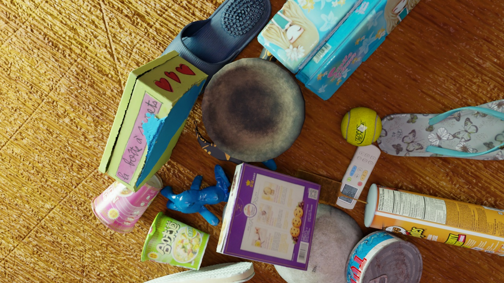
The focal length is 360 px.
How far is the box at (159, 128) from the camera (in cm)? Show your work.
Edge pixels: (176, 51), (116, 180)
True size across the view ≈ 23.8 cm
Size in the image = √((176 − 116)² + (180 − 51)²) = 142 px
Depth = focal length × true size / size in the image = 360 × 23.8 / 142 = 60.3 cm
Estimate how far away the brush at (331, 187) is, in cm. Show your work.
Edge pixels: (297, 171), (367, 203)
True size across the view ≈ 13.6 cm
Size in the image = √((367 − 297)² + (203 − 171)²) = 77 px
Depth = focal length × true size / size in the image = 360 × 13.6 / 77 = 63.6 cm
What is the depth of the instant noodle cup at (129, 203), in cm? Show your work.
Edge pixels: (156, 174), (115, 231)
True size across the view ≈ 13.5 cm
Size in the image = √((156 − 115)² + (231 − 174)²) = 70 px
Depth = focal length × true size / size in the image = 360 × 13.5 / 70 = 69.4 cm
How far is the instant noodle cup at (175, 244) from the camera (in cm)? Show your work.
Edge pixels: (146, 235), (204, 254)
True size across the view ≈ 11.6 cm
Size in the image = √((204 − 146)² + (254 − 235)²) = 61 px
Depth = focal length × true size / size in the image = 360 × 11.6 / 61 = 68.5 cm
